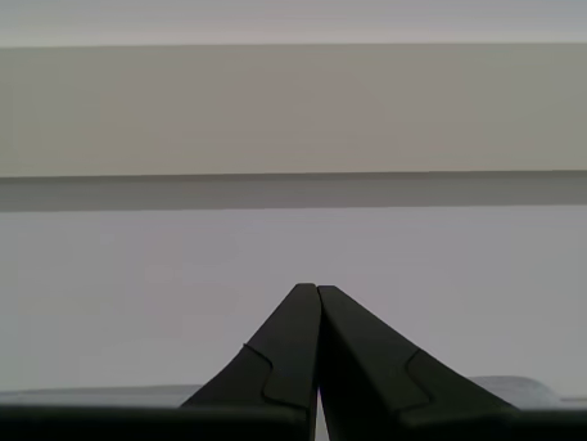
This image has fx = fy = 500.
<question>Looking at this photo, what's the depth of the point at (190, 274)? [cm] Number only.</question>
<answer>54.0</answer>
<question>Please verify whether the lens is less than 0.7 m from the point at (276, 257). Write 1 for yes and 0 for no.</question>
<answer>1</answer>
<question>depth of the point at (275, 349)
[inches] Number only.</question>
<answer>2.9</answer>
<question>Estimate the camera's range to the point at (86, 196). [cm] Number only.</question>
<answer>50.2</answer>
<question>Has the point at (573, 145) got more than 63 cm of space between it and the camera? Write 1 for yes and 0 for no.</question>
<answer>0</answer>
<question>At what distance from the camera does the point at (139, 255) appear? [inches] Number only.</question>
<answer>20.8</answer>
